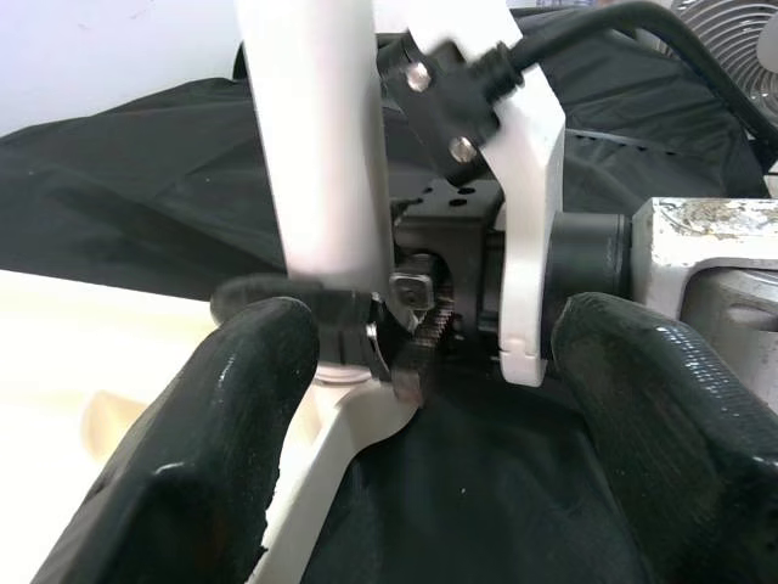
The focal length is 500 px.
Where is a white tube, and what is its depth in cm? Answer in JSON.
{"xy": [309, 48], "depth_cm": 11.9}
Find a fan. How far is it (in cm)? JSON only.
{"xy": [738, 29], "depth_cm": 50.0}
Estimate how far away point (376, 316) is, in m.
0.14
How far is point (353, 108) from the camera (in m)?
0.13
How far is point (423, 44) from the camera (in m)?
0.11
